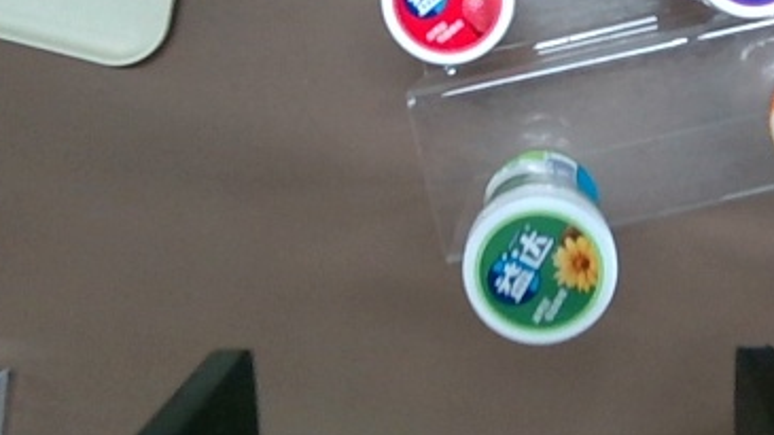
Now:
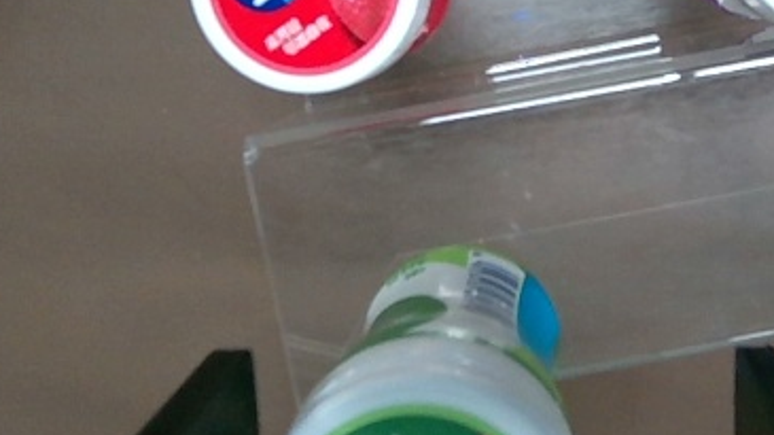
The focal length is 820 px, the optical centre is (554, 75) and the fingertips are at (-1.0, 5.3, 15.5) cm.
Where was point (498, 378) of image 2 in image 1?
[573, 201]
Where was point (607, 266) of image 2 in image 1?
[625, 160]
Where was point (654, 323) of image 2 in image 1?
[655, 194]
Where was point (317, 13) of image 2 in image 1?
[455, 18]
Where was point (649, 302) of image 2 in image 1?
[651, 181]
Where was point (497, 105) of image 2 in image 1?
[557, 66]
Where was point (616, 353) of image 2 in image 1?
[633, 213]
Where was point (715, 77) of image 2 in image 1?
[685, 45]
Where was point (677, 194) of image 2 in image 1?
[665, 115]
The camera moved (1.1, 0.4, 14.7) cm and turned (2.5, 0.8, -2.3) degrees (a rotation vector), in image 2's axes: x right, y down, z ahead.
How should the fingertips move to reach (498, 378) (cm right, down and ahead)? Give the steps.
Match in image 1: (573, 201)
Lens distortion: small
Corrected for the turn = (573, 201) rotated by (-2.5, -0.8, 2.3) degrees = (556, 238)
Shift in y = 238 - 378 = -140 px
Pixels from centre = 238 - 75 = 163 px
Depth = (focal length * move down - pixels from centre * move ahead) / shift = (820 * 0.4 - 163 * 14.7) / (-140) = (328 - 2396.1) / (-140) = -2068.1 / (-140) = 14.8 cm
Right of the camera = (x - centre x) * depth / focal length = (498 - 554) * 14.8 / 820 = -1.0 cm
Down from the camera = (y - centre y) * depth / focal length = (378 - 75) * 14.8 / 820 = 5.5 cm
From the fingertips = (right, down, depth) - fingertips = (-1.0, 5.5, 14.8) - (-1.0, 5.3, 15.5) = (0.0, 0.2, -0.7) cm
Between the fingers? yes
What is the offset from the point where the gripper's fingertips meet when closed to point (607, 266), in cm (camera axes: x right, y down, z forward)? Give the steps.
Match in image 1: (625, 160)
Lens distortion: small
Corrected for the turn = (625, 160) rotated by (-2.5, -0.8, 2.3) degrees = (610, 199)
Shift in y = 199 - 266 = -67 px
Pixels from centre = 199 - 75 = 124 px
Depth = (focal length * move down - pixels from centre * move ahead) / shift = (820 * 0.4 - 124 * 14.7) / (-67) = (328 - 1822.8) / (-67) = -1494.8 / (-67) = 22.3 cm
Right of the camera = (x - centre x) * depth / focal length = (607 - 554) * 22.3 / 820 = 1.4 cm
Down from the camera = (y - centre y) * depth / focal length = (266 - 75) * 22.3 / 820 = 5.2 cm
From the fingertips = (right, down, depth) - fingertips = (1.4, 5.2, 22.3) - (-1.0, 5.3, 15.5) = (2.4, -0.1, 6.8) cm
Between the fingers? no
